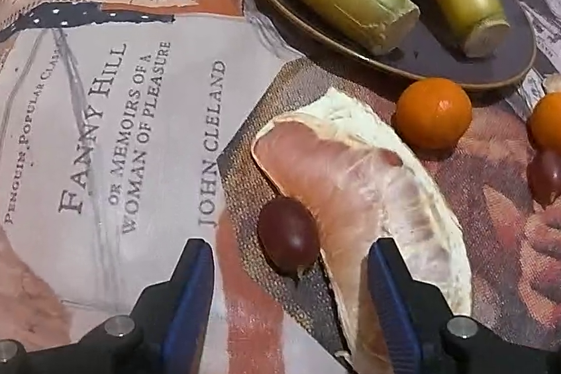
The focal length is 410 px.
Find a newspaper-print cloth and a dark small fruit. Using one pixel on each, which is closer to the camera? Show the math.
Newspaper-print cloth: at (77, 70), depth ≈ 15.7 cm
Dark small fruit: at (286, 228), depth ≈ 13.1 cm
Depths: 13.1 < 15.7
Answer: dark small fruit
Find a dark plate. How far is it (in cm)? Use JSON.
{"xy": [430, 52], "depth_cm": 22.2}
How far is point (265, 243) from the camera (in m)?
0.131
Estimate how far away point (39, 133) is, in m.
0.138
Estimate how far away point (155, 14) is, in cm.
19.3
